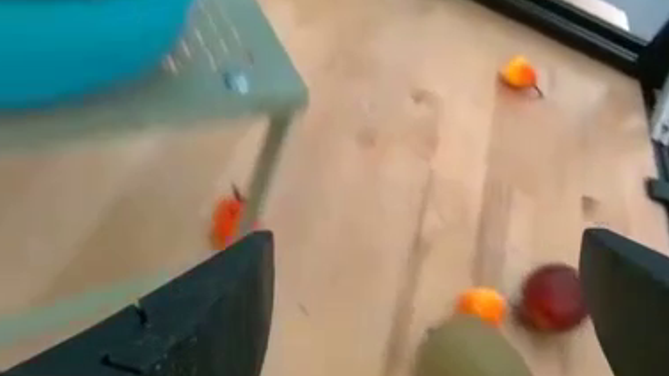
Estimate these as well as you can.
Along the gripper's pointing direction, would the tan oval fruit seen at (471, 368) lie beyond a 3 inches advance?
Yes
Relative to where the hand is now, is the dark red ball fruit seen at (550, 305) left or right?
Right
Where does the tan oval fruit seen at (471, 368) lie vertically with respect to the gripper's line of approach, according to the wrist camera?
6.3 inches down
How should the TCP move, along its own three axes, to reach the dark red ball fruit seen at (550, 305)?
4.1 inches right, 6.5 inches down and 8.5 inches forward
